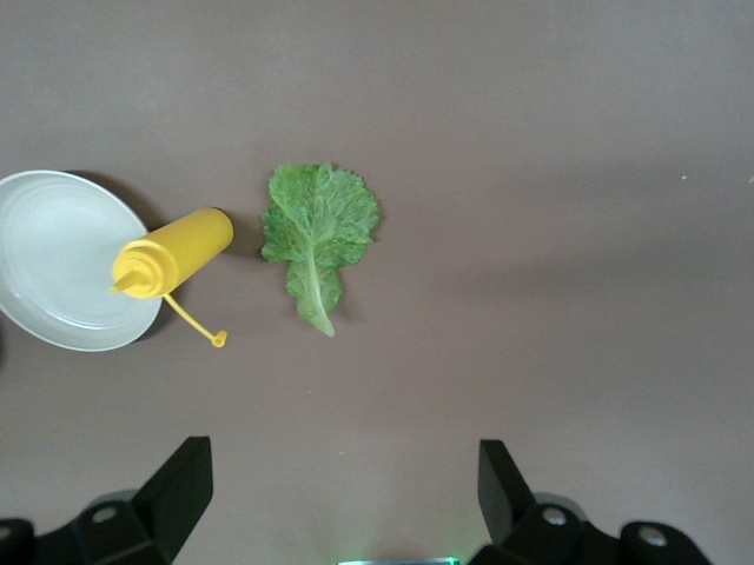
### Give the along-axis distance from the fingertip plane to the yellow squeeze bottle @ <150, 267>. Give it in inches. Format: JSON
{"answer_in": 6.9}

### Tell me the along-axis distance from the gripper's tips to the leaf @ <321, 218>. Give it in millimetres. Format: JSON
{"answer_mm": 296}

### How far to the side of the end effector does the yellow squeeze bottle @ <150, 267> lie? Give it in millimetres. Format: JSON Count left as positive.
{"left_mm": 155}

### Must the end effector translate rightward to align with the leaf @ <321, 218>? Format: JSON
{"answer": false}

